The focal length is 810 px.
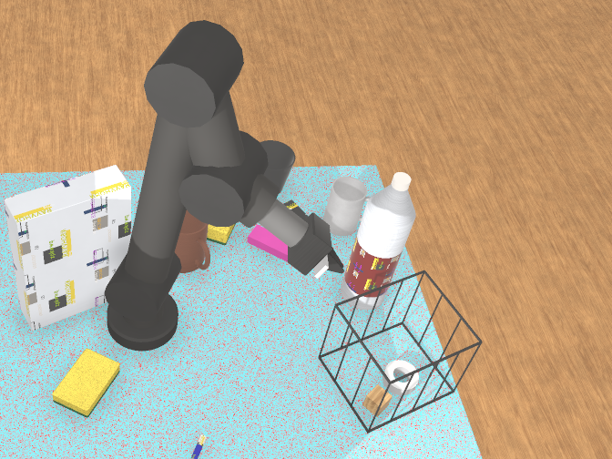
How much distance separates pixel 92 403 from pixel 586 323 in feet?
6.483

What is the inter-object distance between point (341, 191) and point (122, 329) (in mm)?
541

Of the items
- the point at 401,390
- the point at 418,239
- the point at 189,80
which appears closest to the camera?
the point at 189,80

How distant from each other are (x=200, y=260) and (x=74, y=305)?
0.832 feet

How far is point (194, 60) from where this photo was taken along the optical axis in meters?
0.974

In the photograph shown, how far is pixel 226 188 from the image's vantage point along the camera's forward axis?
1075 mm

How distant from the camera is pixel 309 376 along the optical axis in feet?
4.723

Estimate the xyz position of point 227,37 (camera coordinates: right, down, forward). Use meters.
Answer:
(-0.100, -0.242, 1.028)

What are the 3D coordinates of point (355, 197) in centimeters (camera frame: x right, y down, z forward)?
(10.2, -6.7, 168.1)

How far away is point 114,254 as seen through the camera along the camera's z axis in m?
1.389

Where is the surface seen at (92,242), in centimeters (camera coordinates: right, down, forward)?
(-35.1, 2.2, 133.4)

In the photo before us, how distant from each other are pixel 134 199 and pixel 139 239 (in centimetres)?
42.9

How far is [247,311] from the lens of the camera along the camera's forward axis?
59.57 inches

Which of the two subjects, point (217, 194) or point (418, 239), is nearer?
point (217, 194)

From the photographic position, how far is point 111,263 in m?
1.402

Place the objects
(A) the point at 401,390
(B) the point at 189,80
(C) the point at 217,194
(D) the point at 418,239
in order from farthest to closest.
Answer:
1. (D) the point at 418,239
2. (A) the point at 401,390
3. (C) the point at 217,194
4. (B) the point at 189,80

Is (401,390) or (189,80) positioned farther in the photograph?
(401,390)

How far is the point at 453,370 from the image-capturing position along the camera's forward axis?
257.4 centimetres

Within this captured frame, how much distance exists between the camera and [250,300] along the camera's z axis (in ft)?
5.020

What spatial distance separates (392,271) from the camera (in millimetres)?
1499

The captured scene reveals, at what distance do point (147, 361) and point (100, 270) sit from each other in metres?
0.176

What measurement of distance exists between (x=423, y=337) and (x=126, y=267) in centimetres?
55.7
